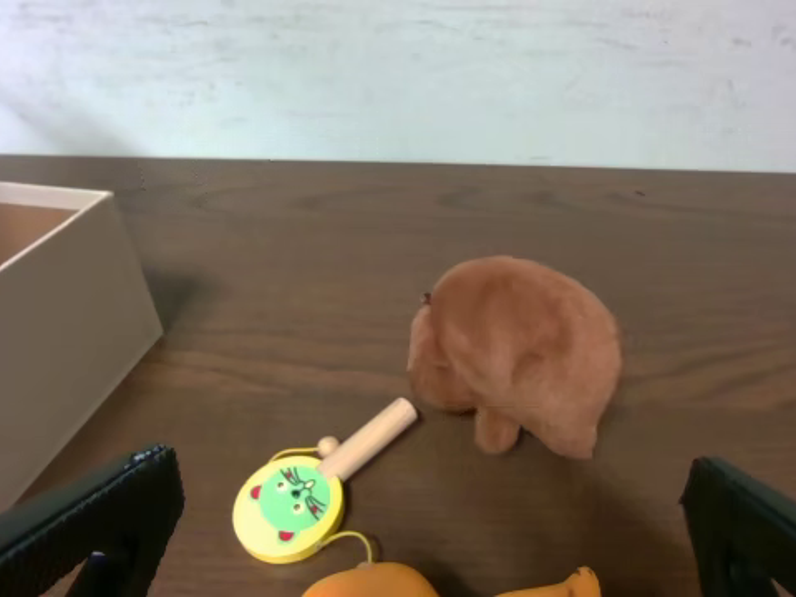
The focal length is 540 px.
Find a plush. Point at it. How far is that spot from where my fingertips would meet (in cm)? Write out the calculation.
Where the fingertips would meet: pixel (426, 494), depth ≈ 9.5 cm
Plush: pixel (516, 347), depth ≈ 24.6 cm
Ahead = object depth - fingertip depth = 24.6 - 9.5 = 15.1 cm
Right of the fingertips ≈ 4.1 cm
Down from the fingertips ≈ -1.2 cm
Distance = √(ahead² + right² + down²) = √(15.1² + 4.1² + (-1.2)²) = 15.7 cm
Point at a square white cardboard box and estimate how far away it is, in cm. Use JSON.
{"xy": [29, 339], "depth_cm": 25.0}
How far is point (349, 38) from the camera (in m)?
0.525
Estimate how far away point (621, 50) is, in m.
0.523
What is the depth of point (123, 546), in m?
0.081
